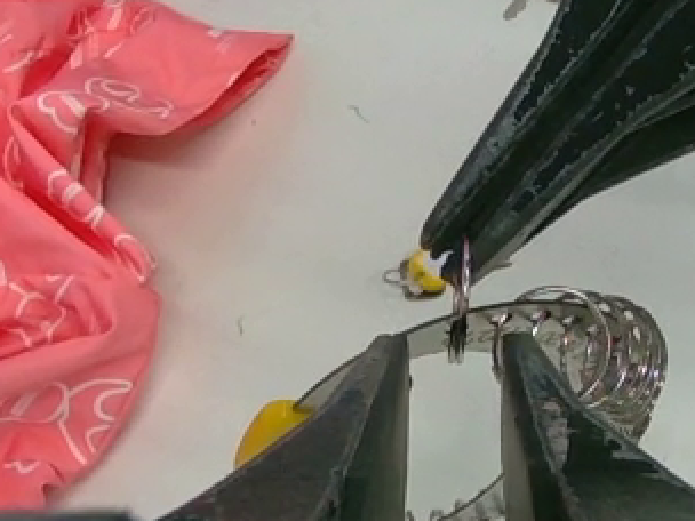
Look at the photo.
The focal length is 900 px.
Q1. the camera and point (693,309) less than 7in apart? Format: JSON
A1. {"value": false}

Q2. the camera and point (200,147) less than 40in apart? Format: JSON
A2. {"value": true}

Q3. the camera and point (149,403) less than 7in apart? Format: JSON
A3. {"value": false}

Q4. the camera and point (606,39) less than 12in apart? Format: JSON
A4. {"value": true}

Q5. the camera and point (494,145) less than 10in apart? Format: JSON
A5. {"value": true}

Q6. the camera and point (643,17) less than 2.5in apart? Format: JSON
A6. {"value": false}

